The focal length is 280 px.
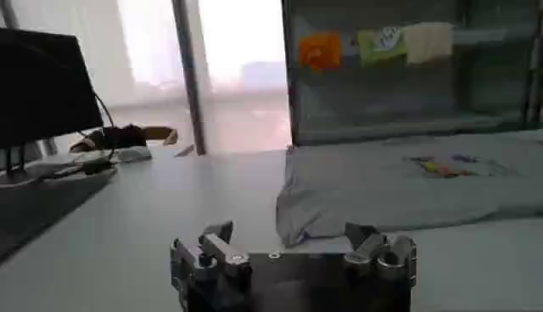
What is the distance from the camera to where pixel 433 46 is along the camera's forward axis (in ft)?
3.830

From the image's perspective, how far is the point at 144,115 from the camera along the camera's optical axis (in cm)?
202.8

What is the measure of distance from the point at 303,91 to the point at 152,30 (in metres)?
1.112

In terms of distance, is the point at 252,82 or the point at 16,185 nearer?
the point at 16,185

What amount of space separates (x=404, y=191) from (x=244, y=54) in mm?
1598

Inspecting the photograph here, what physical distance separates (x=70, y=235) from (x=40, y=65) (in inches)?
28.36

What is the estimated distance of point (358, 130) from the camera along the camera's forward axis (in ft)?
4.167

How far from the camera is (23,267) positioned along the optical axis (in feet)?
1.143

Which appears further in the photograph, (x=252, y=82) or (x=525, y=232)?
(x=252, y=82)

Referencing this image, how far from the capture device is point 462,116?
131.9cm

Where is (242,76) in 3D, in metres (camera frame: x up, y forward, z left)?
(0.549, 1.856, 0.200)

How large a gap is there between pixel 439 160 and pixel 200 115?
1670 millimetres

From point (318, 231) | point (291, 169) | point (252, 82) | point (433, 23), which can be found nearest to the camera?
point (318, 231)

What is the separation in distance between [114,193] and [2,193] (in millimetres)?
282

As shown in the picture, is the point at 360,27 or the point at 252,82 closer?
the point at 360,27

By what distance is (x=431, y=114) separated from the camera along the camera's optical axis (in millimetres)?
1408

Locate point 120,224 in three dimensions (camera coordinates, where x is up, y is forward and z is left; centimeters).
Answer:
(-10.3, 44.1, 24.0)

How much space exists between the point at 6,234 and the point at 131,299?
30.3 cm

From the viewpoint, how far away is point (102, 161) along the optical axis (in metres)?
0.774

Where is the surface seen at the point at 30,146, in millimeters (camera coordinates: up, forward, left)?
(100, 2098, 1824)

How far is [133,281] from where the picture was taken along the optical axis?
30.1cm

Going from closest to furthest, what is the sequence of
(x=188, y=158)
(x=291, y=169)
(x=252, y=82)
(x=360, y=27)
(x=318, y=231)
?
(x=318, y=231) < (x=291, y=169) < (x=188, y=158) < (x=360, y=27) < (x=252, y=82)

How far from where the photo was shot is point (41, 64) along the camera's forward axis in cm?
85.8
